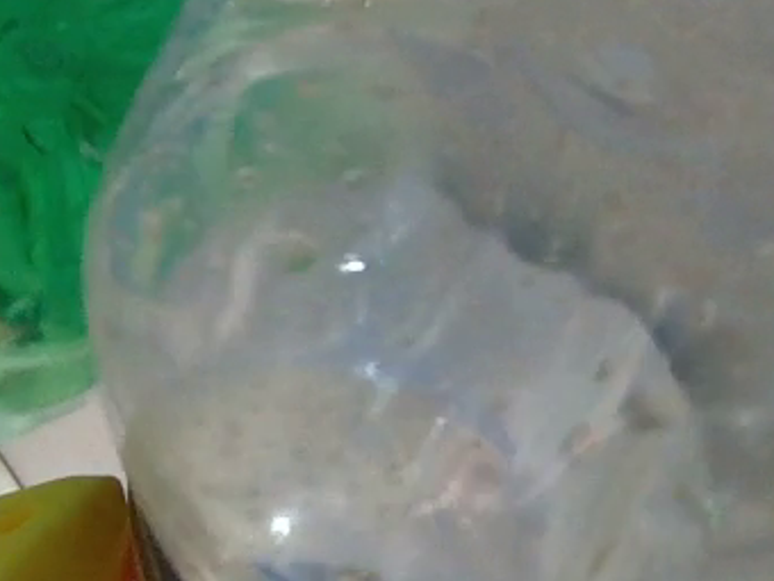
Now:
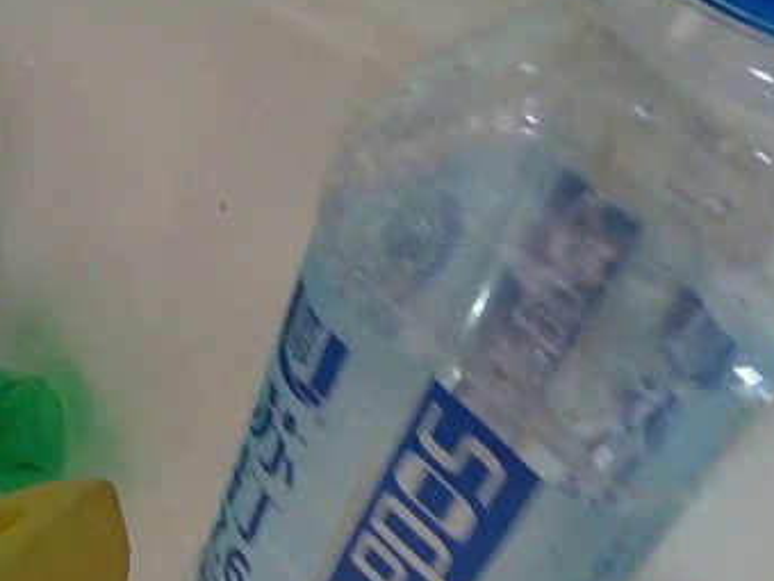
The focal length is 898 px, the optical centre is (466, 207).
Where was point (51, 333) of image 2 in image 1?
out of view
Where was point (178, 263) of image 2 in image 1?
out of view
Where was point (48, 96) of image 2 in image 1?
out of view
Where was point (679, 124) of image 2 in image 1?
out of view
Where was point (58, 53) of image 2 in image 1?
out of view
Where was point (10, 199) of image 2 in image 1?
out of view
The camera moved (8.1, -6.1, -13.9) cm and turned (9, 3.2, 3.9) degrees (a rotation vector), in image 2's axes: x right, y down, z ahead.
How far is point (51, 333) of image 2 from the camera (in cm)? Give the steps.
In image 1: out of view, so can't triangulate
Estimated depth ~ 27.2 cm
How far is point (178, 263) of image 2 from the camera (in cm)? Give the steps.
In image 1: out of view, so can't triangulate
Estimated depth ~ 22.0 cm
